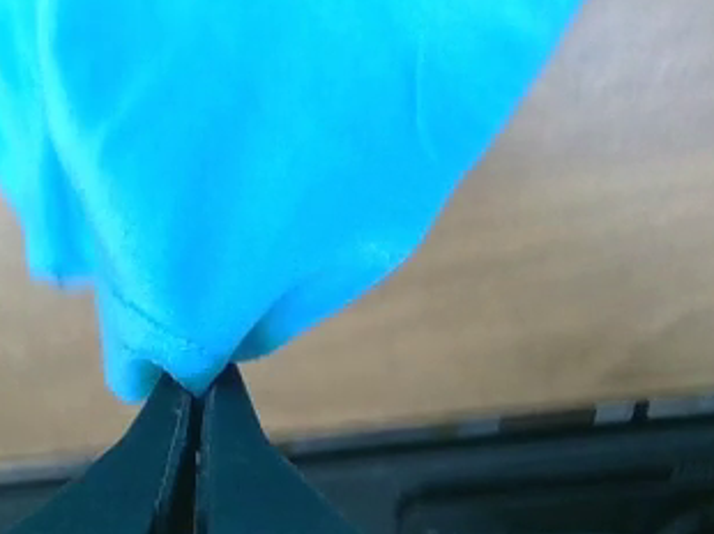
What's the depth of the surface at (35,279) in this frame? 25.2 cm
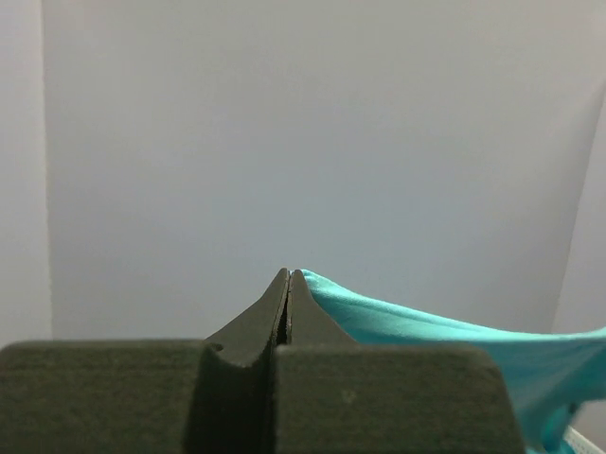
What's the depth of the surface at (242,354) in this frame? 6.9 cm
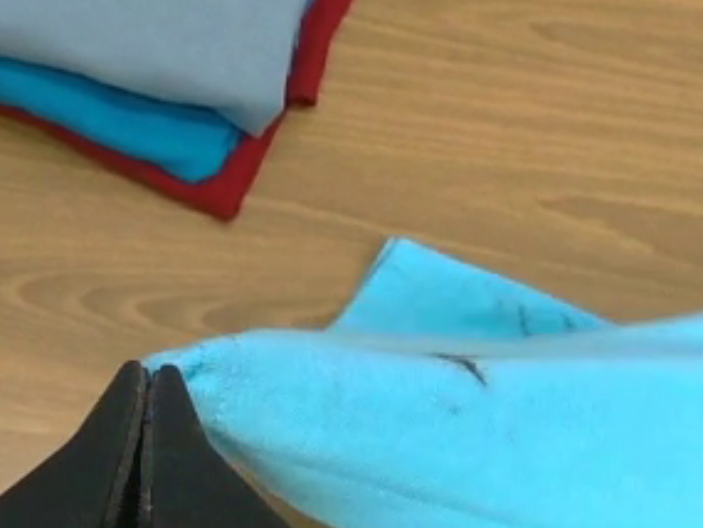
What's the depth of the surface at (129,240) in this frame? 39.9 cm
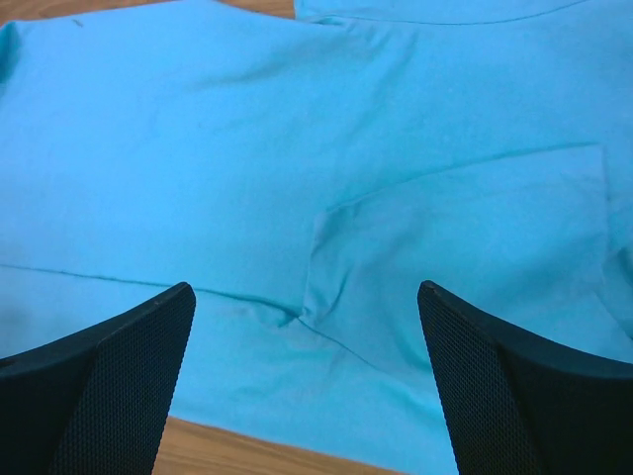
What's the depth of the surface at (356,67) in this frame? 24.5 cm
